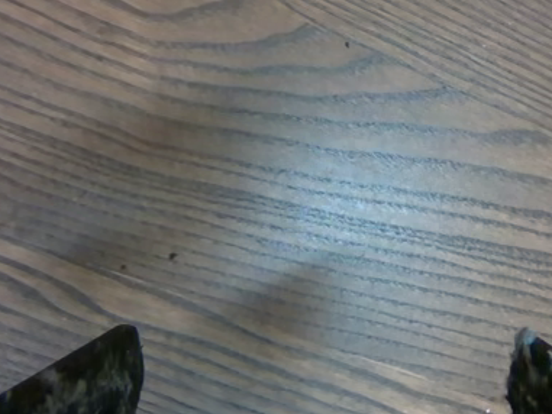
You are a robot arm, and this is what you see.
Query: distance from camera to pixel [203, 352]?
Result: The depth is 18.5 cm.
Query: Are the camera and pixel [183, 384] separated by more than 8 cm? Answer yes or no.
Result: yes
Query: From the camera, how far is pixel [120, 369]?
Result: I'd say 9.1 cm.
Query: Please report the distance between the lens and pixel [506, 57].
Result: It's 19.9 cm away.
Query: Would pixel [65, 348] be more than 40 cm from the camera in this shot? Answer yes or no.
Result: no
Query: Which is nearer to us in this shot, pixel [115, 407] or pixel [51, 157]?
Result: Going with pixel [115, 407].
Query: I'd like to know the distance between pixel [203, 352] and pixel [115, 407].
Result: The distance is about 9.7 cm.
